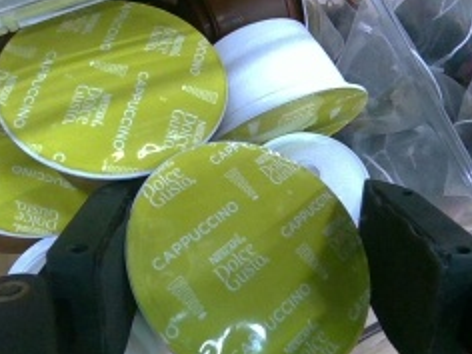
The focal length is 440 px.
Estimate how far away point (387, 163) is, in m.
0.140
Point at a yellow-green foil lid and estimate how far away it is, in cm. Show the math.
Position in the image: (249, 265)
Endpoints: (162, 335), (335, 197)
Span in the image = √((335 − 162)² + (335 − 197)²) = 221 px
Real span ≈ 4.1 cm
Distance from the camera = focal length × real span / span in the image = 440 × 4.1 / 221 = 8.2 cm
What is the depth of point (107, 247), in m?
0.074
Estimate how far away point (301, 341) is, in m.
0.073
